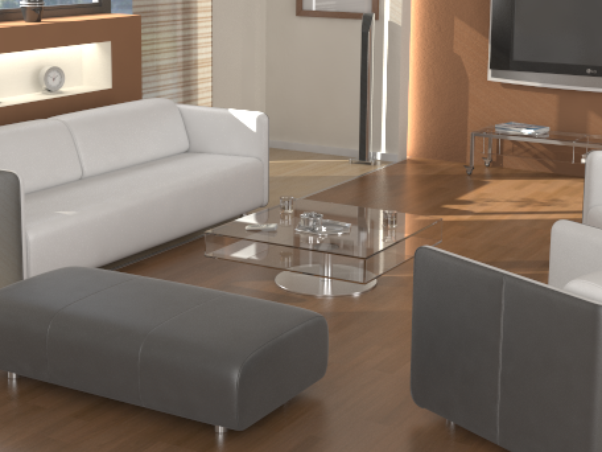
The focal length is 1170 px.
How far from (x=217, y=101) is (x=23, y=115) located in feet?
7.44

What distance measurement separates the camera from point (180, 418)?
4.39 m

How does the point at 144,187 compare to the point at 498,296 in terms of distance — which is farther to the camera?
the point at 144,187

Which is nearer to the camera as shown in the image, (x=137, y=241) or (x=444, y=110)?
(x=137, y=241)

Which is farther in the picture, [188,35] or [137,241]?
[188,35]

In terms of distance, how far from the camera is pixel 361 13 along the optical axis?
9.09 metres

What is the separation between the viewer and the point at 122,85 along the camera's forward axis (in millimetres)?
7890

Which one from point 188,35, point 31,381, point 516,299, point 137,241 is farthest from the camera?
point 188,35

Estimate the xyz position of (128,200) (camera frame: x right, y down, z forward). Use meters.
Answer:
(-0.91, -0.14, 6.20)

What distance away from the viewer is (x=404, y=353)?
5.07 metres

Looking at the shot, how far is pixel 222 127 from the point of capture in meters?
7.43

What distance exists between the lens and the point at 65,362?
14.6 ft

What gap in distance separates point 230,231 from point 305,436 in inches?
70.8

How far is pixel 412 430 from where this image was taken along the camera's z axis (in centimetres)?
431

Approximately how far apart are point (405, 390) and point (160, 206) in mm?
2246

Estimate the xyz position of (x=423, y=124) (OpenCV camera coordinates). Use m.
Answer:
(0.98, -0.81, 9.33)

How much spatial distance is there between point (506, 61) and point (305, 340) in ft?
16.0

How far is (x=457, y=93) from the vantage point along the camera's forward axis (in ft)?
29.9

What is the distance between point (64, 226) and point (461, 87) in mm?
4259

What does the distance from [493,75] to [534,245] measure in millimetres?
2395

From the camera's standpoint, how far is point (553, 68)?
8.60 meters

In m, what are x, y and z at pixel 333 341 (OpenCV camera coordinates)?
(0.14, 0.51, 5.20)

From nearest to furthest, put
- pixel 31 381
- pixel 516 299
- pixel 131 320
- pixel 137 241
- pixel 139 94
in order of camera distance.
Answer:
pixel 516 299 < pixel 131 320 < pixel 31 381 < pixel 137 241 < pixel 139 94
